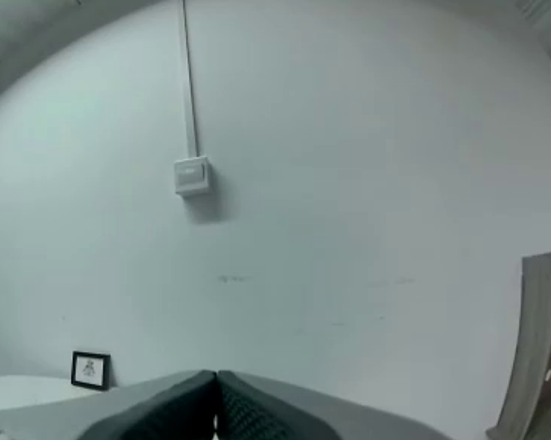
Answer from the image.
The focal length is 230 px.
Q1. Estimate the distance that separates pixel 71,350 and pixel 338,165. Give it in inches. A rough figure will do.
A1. I'd say 40 in.

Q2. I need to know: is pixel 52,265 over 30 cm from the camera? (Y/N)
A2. Y.

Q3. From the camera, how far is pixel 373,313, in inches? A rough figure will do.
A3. The camera is 22 in from pixel 373,313.

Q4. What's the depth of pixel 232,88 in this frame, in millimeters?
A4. Roughly 633 mm from the viewpoint.

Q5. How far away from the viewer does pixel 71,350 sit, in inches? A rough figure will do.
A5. Estimated at 19 in.

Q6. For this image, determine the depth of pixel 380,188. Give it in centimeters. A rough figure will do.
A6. About 60 cm.

